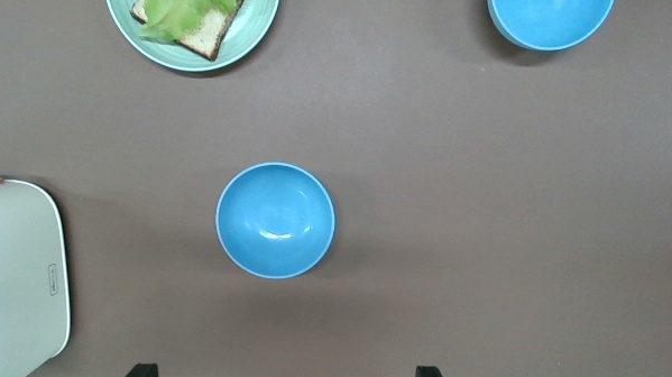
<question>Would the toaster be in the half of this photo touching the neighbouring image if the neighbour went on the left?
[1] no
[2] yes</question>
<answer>[2]</answer>
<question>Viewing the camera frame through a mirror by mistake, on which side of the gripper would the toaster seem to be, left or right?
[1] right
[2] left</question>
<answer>[1]</answer>
